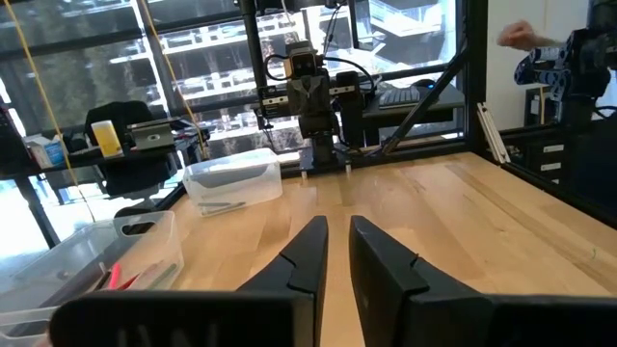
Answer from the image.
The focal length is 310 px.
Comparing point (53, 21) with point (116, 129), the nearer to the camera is point (116, 129).
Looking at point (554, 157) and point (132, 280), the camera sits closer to point (132, 280).
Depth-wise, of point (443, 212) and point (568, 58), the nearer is point (443, 212).
